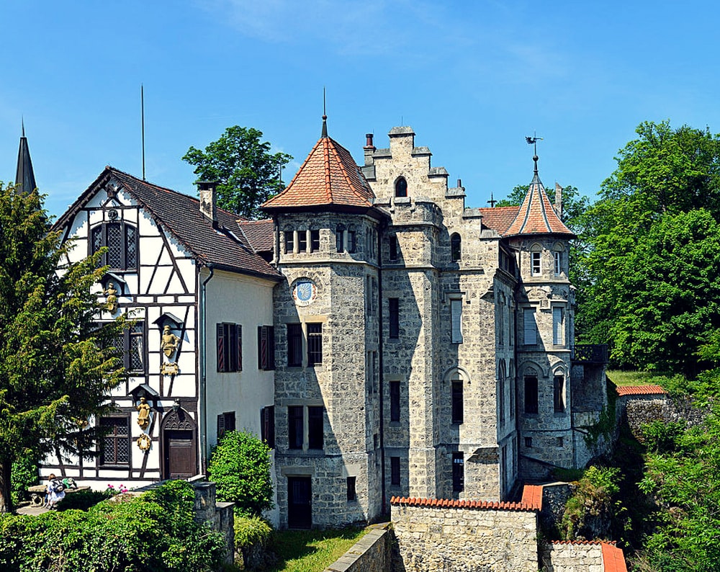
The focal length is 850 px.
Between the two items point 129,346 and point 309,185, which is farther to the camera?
point 309,185

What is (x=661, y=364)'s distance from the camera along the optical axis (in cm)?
4875

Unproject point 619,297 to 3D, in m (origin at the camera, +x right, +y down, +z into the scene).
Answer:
(15.26, 0.66, 49.72)

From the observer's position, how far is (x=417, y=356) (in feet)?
107

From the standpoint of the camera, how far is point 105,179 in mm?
25844

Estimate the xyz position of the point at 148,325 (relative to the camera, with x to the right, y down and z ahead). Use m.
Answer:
(-6.35, 1.20, 25.42)

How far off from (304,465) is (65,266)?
11.5 m

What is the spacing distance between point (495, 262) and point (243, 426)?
12398mm

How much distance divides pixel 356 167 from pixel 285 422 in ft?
37.3

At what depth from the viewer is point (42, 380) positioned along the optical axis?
19.6 metres

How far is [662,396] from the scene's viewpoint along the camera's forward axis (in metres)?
47.2

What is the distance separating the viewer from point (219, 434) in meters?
26.1

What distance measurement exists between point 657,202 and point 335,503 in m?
31.8

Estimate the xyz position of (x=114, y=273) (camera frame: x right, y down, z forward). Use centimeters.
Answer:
(-747, -38, 2578)

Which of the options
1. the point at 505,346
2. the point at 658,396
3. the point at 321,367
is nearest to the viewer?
the point at 321,367

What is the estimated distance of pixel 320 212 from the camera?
30.4 meters

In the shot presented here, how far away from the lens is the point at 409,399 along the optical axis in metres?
32.6

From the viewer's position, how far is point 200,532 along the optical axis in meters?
19.9

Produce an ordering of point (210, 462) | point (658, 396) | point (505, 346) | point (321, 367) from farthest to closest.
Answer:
point (658, 396), point (505, 346), point (321, 367), point (210, 462)

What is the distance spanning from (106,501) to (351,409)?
1193 centimetres

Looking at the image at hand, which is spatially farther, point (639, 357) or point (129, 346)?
point (639, 357)

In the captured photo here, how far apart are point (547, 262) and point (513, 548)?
1730 centimetres
